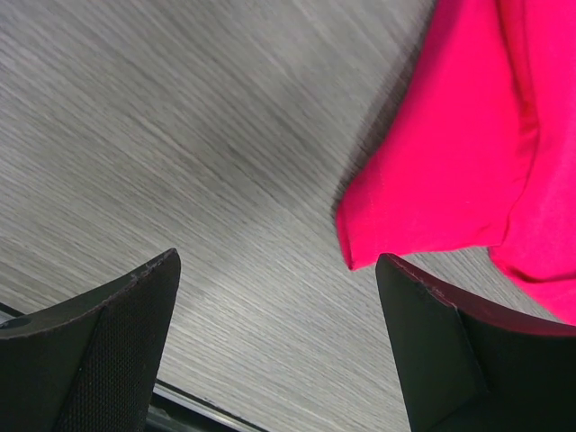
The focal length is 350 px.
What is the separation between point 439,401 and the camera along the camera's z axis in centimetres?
9.3

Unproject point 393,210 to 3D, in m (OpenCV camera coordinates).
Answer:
(0.054, -0.004, 0.183)

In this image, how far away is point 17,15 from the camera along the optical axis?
0.135 meters

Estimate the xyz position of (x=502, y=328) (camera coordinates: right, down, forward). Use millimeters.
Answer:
(42, 22, 69)

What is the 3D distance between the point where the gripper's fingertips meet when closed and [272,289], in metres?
0.060

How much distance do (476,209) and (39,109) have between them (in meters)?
0.224

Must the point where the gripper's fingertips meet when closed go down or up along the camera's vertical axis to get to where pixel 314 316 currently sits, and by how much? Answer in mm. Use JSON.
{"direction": "down", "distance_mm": 42}

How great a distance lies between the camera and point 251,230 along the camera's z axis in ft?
0.617

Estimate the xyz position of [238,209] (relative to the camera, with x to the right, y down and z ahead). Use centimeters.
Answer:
(-2.6, -0.4, 18.2)

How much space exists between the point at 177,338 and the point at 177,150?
10.9 centimetres

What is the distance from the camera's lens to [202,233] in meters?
0.183

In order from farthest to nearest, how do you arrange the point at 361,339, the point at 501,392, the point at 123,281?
the point at 361,339, the point at 123,281, the point at 501,392

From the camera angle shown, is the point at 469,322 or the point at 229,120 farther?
the point at 229,120

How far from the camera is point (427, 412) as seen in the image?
100 millimetres

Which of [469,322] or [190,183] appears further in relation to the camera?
[190,183]

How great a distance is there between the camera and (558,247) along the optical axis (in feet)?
0.759

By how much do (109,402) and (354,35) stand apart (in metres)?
0.168

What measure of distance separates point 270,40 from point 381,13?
0.053m

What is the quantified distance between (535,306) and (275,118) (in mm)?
236

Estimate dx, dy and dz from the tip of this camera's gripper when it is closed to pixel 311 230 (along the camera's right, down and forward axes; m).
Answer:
(0.016, -0.011, 0.046)

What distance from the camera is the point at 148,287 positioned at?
11.7 centimetres

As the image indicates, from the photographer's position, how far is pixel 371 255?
0.195 meters

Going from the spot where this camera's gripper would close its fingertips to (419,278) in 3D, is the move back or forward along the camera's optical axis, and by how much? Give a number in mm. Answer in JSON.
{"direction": "back", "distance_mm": 38}

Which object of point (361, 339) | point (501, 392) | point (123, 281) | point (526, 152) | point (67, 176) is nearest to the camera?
point (501, 392)

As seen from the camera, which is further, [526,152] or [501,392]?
[526,152]

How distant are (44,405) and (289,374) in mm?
185

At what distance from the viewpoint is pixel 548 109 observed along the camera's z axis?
177mm
